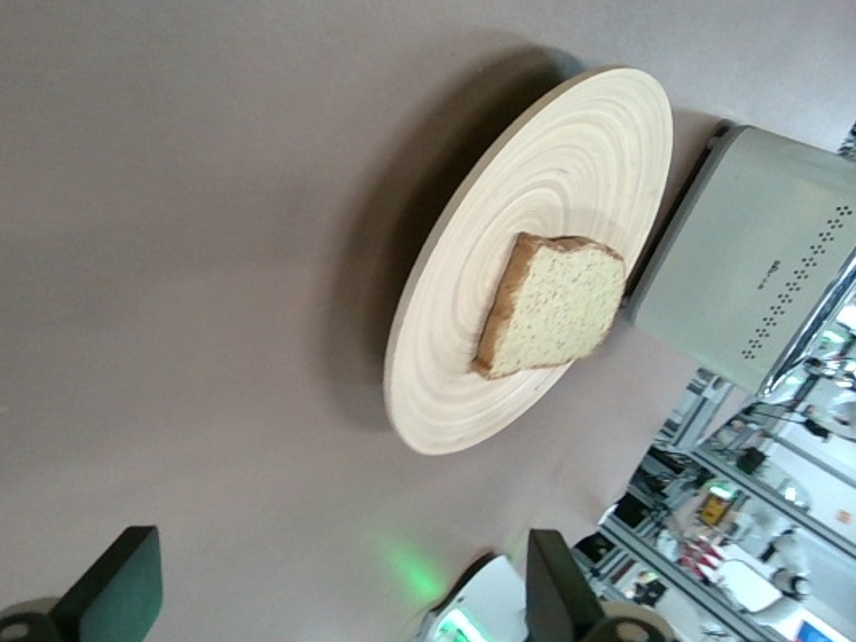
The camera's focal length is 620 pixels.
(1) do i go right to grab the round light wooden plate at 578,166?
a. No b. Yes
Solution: b.
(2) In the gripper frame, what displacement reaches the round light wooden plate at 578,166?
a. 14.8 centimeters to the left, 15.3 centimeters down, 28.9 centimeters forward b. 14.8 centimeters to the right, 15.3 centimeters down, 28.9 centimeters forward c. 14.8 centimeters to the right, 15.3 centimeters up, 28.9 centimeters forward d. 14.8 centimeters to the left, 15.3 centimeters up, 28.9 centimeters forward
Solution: c.
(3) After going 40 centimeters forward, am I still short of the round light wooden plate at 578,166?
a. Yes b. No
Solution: b.
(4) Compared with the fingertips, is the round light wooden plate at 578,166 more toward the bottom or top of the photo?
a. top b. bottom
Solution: a.
